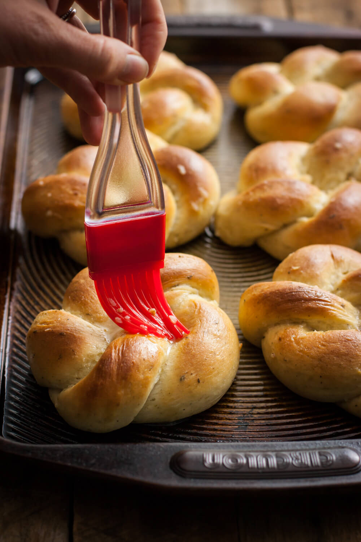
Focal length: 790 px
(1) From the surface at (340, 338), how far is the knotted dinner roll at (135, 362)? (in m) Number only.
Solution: 0.096
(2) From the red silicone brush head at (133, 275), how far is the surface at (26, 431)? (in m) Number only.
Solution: 0.087
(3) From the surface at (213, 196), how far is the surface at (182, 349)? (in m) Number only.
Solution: 0.129
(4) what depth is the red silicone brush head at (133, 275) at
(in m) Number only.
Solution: 0.353
